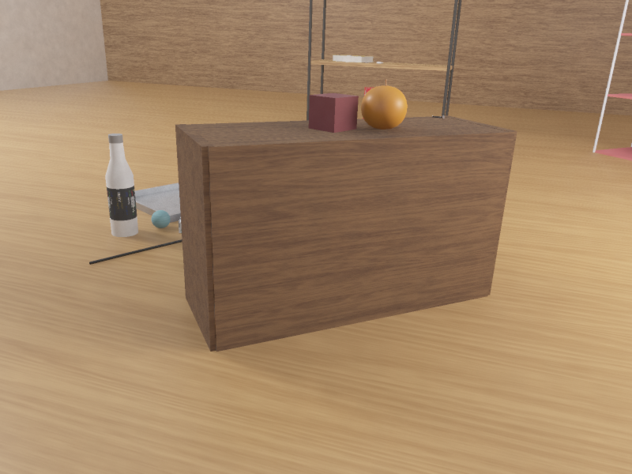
Say the depth of the point at [430, 332]. Measure in cm. Digits only. 86.8
Distance between the bottle near [120, 190] and the block near [332, 112] please
Measure in cm. Digits only. 60.2
What distance separates the bottle near [120, 190] from the camera? Measure in cm. Digits only. 118.5
